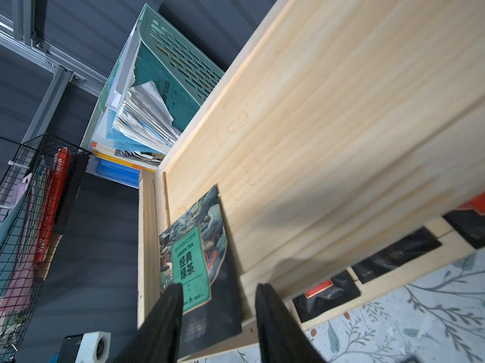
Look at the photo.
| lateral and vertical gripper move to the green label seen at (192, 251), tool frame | left: 21 mm, down: 23 mm |
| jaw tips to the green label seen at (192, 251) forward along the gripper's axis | 48 mm |
